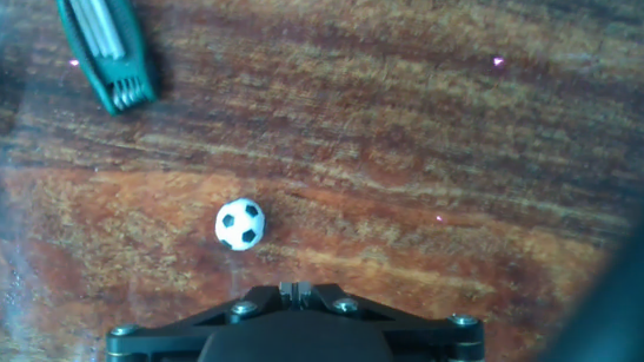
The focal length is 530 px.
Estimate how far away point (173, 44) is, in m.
0.388
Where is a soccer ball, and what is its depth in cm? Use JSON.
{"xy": [239, 222], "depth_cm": 36.2}
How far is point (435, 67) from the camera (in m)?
0.391
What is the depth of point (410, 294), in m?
0.403
